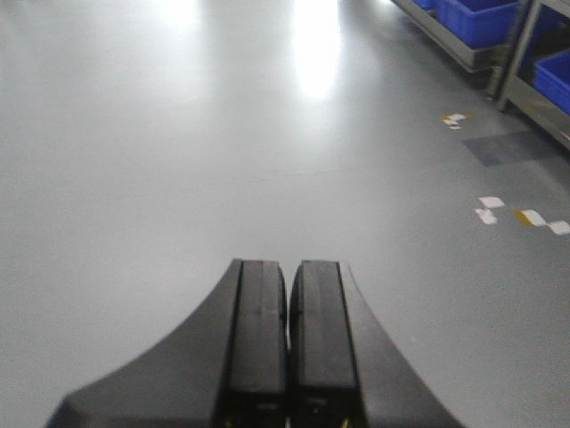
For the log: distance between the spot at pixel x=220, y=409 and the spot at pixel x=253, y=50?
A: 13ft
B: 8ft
B
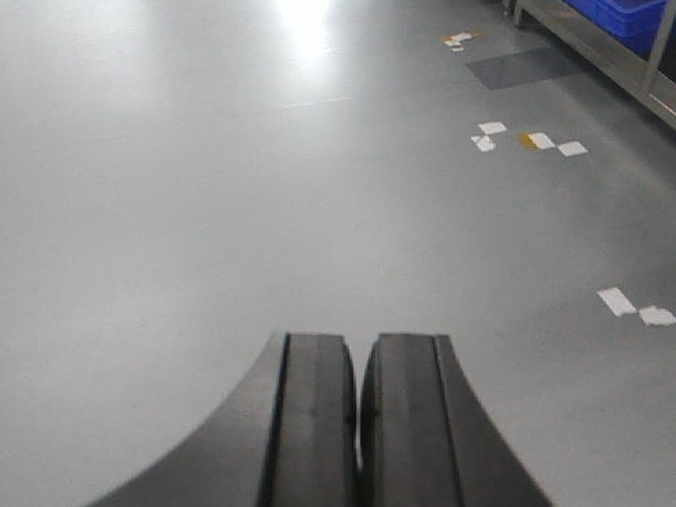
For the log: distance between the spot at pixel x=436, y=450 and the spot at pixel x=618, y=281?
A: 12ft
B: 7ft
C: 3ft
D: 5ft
D
